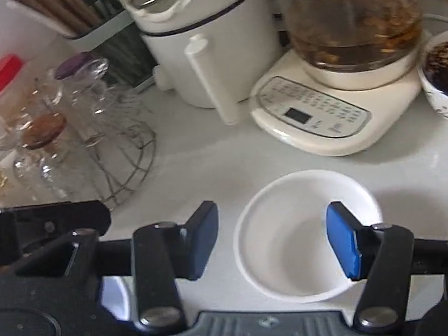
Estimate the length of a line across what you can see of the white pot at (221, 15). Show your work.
Actual span ≈ 15.5 cm
Edge pixels: (152, 52), (266, 3)
Span in pixels = √((266 - 152)² + (52 - 3)²) = 124 px
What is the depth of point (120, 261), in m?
0.087
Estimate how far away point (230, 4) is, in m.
0.401
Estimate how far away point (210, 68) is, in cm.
37.8
